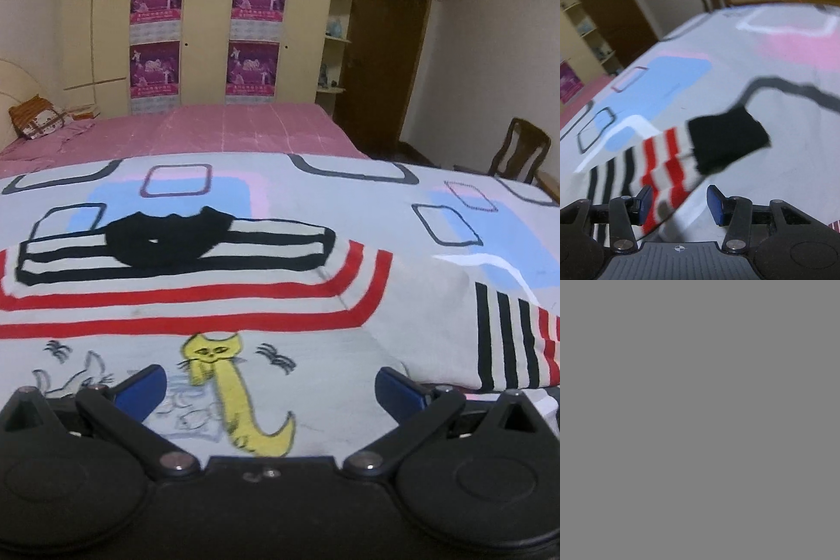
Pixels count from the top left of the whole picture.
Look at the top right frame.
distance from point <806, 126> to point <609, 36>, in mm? approximately 2946 millimetres
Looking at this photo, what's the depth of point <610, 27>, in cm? approximately 222.1 centimetres
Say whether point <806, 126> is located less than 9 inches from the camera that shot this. yes
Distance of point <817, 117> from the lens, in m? approximately 0.124 metres
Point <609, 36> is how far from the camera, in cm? approximately 227.0 centimetres
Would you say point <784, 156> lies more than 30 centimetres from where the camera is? no
